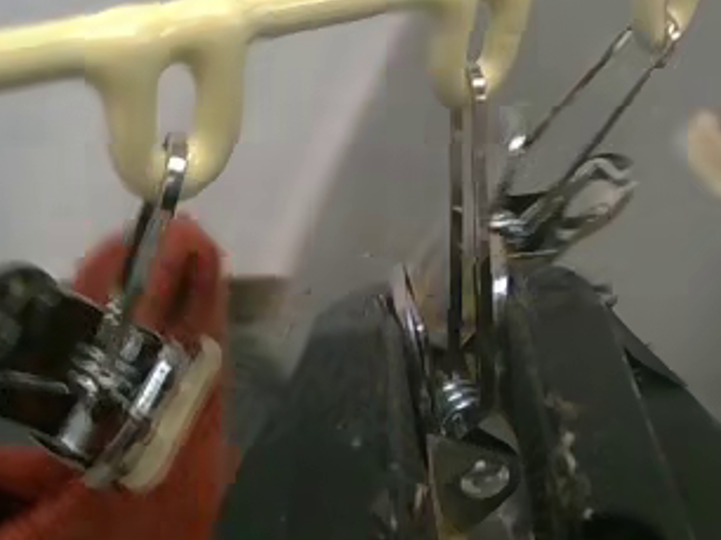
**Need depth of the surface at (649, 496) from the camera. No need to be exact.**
I'd estimate 6 cm.

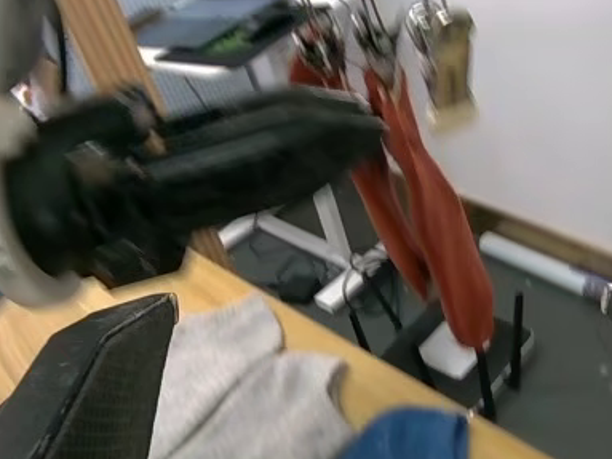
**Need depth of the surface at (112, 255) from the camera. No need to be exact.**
I'd estimate 19 cm.

